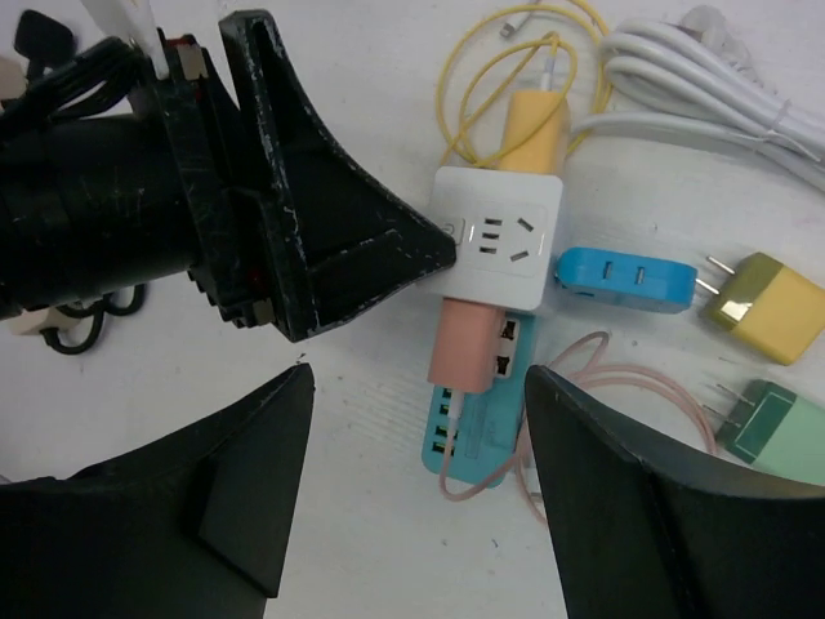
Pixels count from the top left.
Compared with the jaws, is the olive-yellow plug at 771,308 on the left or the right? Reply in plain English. To bring the tool in line with the olive-yellow plug at 771,308, nudge it right.
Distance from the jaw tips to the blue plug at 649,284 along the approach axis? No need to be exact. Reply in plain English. The forward offset of the blue plug at 649,284 from the gripper's fingertips along the gripper's pointing direction is 2 in.
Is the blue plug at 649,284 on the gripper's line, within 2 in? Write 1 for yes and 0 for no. 0
